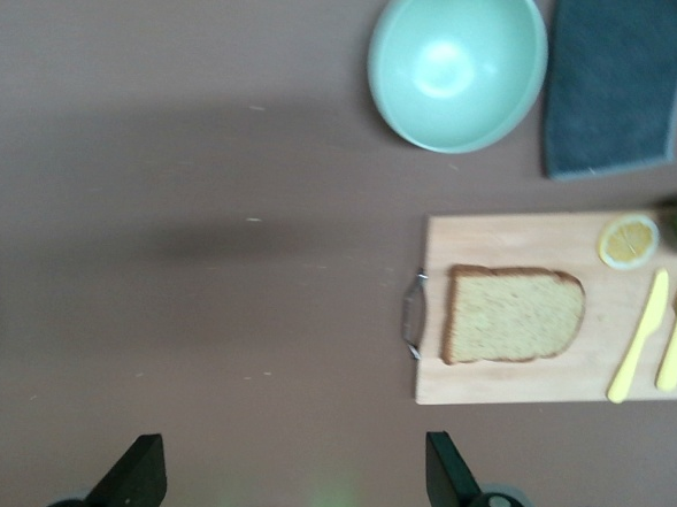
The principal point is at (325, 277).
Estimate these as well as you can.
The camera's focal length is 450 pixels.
Prompt: Where would the bread slice be in the camera's coordinate system (x right, y down, z forward)? Give x, y, z in cm.
Response: 21.3, 3.9, 48.2

